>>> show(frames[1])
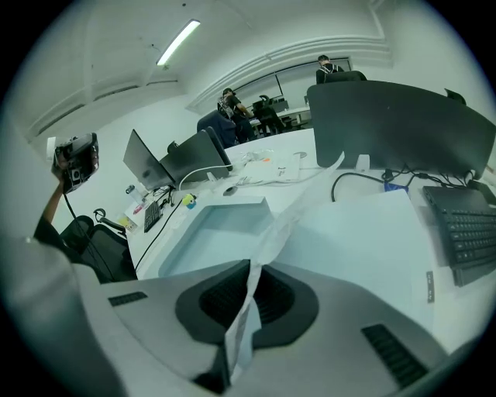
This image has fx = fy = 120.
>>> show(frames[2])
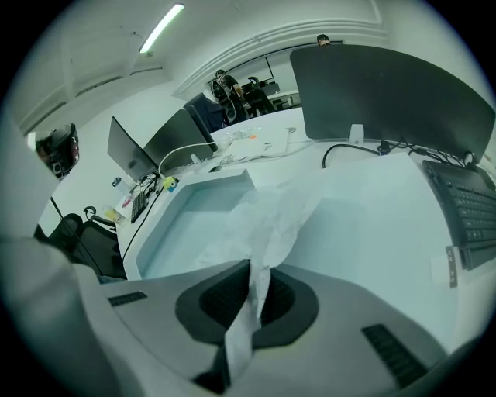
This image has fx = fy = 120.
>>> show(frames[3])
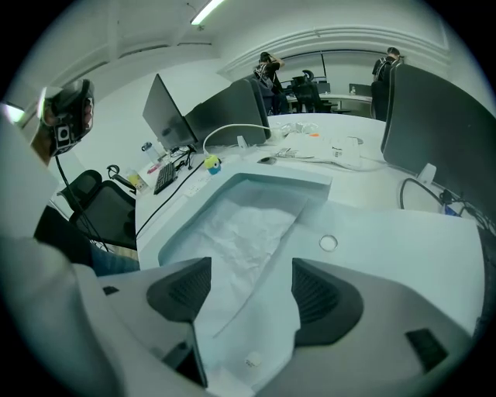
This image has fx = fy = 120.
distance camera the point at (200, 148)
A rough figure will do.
around 31 inches

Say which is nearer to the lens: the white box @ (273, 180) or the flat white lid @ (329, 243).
the flat white lid

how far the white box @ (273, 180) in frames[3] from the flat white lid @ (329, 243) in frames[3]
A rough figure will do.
around 6 inches

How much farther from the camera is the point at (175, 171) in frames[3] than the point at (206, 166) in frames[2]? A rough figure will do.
5 inches

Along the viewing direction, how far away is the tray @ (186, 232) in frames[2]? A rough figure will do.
around 10 inches

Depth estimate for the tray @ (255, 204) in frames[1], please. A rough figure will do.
around 11 inches

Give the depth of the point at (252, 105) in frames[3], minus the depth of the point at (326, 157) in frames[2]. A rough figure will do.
3 inches

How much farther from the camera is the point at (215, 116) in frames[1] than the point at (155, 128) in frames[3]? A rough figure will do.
18 inches

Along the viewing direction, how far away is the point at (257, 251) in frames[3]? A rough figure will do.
around 7 inches

